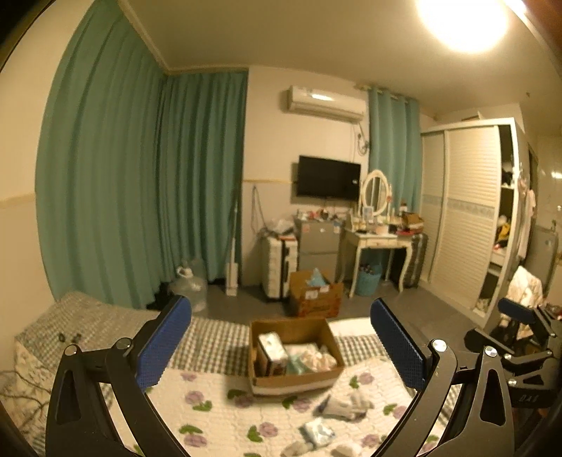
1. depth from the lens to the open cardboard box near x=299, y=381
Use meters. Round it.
0.4
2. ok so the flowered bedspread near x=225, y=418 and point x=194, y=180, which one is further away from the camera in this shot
point x=194, y=180
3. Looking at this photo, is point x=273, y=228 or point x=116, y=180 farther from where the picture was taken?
point x=273, y=228
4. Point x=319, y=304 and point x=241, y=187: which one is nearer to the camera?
point x=319, y=304
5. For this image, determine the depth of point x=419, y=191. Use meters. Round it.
2.4
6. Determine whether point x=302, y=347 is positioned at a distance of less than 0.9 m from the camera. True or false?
true
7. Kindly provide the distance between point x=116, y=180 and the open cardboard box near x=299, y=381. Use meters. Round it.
1.6
